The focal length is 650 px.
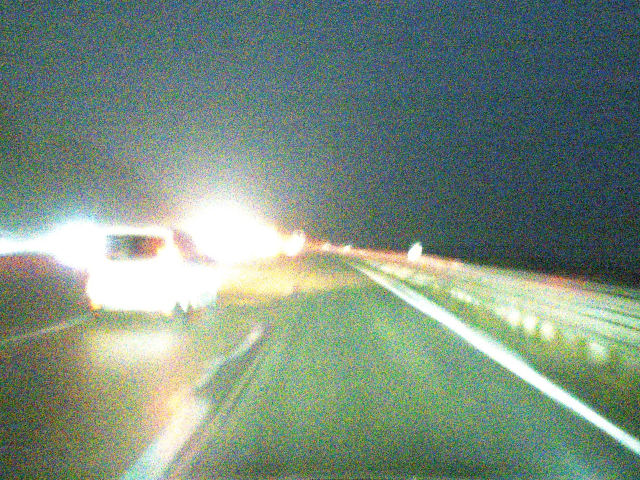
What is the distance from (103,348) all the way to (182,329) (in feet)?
6.06

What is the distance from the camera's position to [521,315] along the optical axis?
501 inches

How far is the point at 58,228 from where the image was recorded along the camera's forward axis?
35.0 feet

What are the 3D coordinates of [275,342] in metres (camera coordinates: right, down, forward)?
(-0.69, 1.51, 10.00)

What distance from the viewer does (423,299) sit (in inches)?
700

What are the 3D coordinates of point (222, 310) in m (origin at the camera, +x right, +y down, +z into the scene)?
(-2.17, 1.48, 14.46)

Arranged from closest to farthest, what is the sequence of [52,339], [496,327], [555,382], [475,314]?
[555,382] < [52,339] < [496,327] < [475,314]

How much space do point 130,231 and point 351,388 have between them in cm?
551

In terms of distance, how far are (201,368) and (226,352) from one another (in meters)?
0.95

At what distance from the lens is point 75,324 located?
35.4 ft

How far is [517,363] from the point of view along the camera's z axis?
8.55m

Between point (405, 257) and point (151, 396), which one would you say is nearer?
point (151, 396)

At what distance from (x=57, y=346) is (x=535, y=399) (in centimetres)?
705

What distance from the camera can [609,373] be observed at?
751 centimetres

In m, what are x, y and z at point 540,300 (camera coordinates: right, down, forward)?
(3.77, 0.99, 10.93)

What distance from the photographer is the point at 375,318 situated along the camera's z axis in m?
13.6

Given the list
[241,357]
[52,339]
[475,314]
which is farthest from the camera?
[475,314]

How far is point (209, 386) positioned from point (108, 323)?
4369 mm

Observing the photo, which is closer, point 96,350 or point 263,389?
point 263,389

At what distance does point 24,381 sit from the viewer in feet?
24.0

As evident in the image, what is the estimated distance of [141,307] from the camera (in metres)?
10.7

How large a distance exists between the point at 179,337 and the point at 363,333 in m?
3.11

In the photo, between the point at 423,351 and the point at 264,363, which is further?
the point at 423,351
